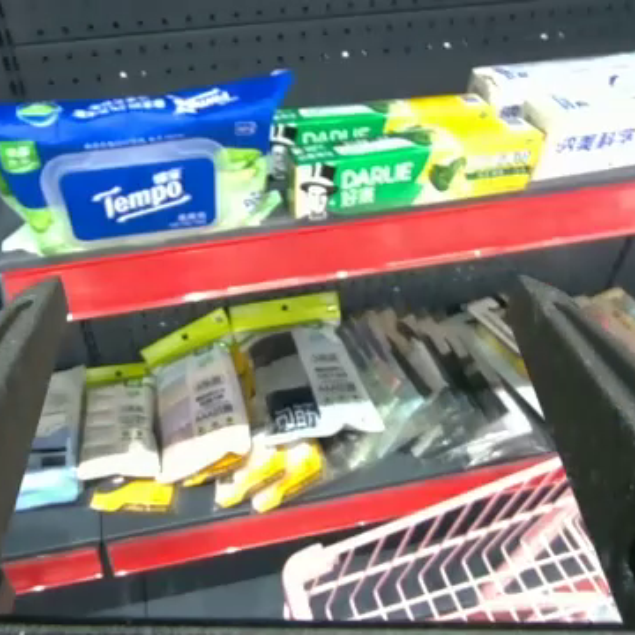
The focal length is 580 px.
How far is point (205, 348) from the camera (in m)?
0.85
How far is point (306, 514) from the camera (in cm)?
88.3
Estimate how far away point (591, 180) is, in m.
0.53
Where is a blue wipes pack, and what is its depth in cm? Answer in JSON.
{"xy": [122, 170], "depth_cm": 36.6}
